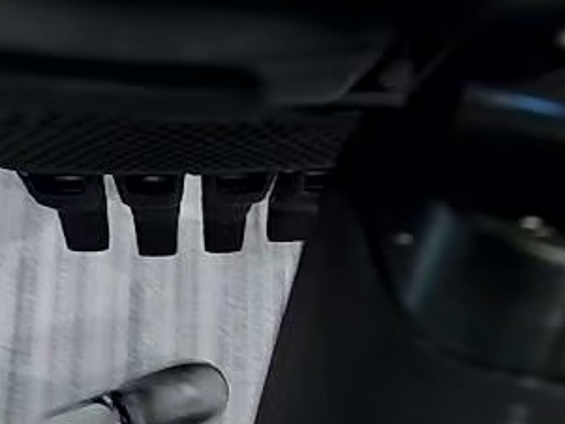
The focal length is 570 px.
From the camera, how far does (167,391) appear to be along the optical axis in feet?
1.818

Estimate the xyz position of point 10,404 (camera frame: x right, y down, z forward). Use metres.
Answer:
(-0.280, 0.196, 0.535)

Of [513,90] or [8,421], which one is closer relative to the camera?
[513,90]

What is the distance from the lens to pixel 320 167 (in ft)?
0.293

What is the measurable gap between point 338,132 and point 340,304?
0.026 metres

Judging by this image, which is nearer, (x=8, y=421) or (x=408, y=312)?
(x=408, y=312)

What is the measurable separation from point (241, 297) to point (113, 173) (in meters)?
0.587

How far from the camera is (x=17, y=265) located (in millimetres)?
594

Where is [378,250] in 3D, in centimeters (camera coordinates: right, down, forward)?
(0.8, 0.3, 5.0)

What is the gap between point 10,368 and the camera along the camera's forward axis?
21.61 inches

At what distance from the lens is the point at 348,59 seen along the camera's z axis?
58 millimetres

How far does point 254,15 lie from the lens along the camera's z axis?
0.053 metres

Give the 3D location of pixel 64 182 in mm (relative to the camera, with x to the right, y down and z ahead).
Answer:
(-44, -6, 113)

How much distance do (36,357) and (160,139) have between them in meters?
0.564

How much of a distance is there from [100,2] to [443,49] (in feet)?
0.101

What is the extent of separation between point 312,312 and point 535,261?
0.069 feet

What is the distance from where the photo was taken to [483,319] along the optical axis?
0.149 ft

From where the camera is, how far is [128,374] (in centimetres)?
58.9

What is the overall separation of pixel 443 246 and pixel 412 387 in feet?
0.040

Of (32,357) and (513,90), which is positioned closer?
(513,90)

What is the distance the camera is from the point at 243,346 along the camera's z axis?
0.649 m
